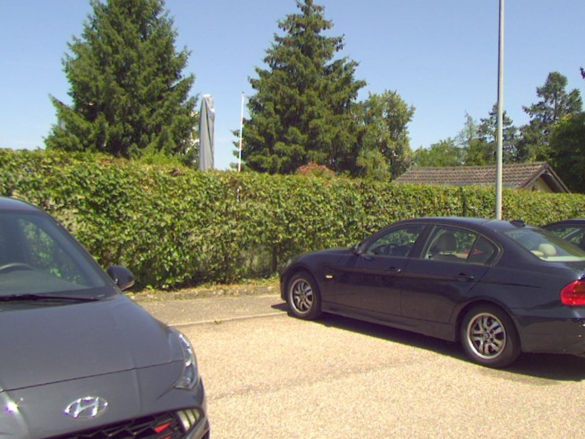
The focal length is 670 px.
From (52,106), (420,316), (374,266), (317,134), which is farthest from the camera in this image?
(52,106)

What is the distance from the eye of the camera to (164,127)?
100ft

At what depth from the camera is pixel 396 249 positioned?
838cm

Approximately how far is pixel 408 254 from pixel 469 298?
986mm

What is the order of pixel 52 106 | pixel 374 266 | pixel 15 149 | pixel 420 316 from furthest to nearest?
pixel 52 106, pixel 15 149, pixel 374 266, pixel 420 316

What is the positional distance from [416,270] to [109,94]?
26238 mm

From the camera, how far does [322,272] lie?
27.7 feet

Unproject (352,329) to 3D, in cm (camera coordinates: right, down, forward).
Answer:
(72, 126, 803)

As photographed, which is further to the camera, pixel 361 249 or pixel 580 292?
pixel 361 249

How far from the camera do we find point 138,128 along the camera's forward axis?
1254 inches

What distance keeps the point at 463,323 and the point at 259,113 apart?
25.6 metres

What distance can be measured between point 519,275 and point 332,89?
2659 centimetres

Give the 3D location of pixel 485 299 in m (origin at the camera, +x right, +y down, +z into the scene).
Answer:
(2.01, 0.80, 7.05)

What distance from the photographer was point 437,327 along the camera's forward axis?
716cm

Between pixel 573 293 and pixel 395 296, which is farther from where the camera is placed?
pixel 395 296

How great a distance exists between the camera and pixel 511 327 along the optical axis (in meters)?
6.56

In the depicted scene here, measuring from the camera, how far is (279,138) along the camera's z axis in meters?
31.6

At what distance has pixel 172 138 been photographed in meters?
31.9

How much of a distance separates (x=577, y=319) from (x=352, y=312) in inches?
106

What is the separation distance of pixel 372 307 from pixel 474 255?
1330 millimetres

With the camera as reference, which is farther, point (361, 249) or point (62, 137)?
point (62, 137)

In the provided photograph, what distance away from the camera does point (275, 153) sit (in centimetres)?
3115

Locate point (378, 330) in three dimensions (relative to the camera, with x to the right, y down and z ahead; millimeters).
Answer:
(1037, 1281, 8098)
